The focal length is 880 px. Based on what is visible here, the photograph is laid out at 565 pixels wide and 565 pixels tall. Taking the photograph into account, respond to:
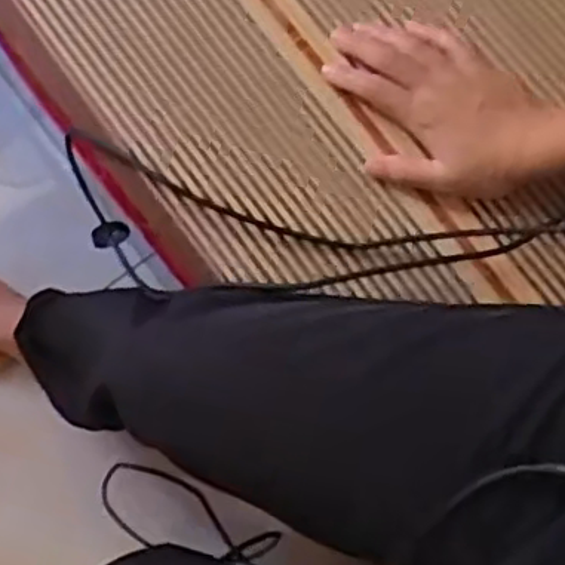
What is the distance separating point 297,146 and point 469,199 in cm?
12.7

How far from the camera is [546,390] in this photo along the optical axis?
51.1 cm

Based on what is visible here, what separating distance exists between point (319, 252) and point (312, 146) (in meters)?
0.08

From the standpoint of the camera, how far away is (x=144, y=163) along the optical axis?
633 millimetres

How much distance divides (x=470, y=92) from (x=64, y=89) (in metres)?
0.29

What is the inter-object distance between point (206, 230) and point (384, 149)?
138 mm

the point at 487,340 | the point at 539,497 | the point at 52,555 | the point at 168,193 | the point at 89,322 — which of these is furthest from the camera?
the point at 52,555

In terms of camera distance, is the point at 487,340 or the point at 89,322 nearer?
the point at 487,340

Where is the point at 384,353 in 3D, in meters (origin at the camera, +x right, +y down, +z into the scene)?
(0.061, 0.043, 0.540)

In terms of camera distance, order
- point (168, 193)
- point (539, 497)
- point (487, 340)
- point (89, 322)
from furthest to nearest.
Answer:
point (89, 322)
point (168, 193)
point (487, 340)
point (539, 497)

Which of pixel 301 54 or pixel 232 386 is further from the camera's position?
pixel 301 54

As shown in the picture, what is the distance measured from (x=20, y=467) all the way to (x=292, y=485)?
52.7 cm

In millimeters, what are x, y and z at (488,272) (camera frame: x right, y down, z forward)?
(141, -8, 618)

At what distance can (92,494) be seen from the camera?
3.165 ft

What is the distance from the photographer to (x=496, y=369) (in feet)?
1.72

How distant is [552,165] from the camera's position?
1.928 ft

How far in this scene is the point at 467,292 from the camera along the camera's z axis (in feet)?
2.03

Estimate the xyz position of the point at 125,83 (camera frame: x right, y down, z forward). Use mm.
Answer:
(-117, -148, 646)

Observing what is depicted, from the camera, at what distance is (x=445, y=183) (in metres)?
0.61

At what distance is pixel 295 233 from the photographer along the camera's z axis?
61.4cm

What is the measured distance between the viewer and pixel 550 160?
0.58 meters

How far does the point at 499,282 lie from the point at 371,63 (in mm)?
179

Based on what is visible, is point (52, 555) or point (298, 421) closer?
point (298, 421)
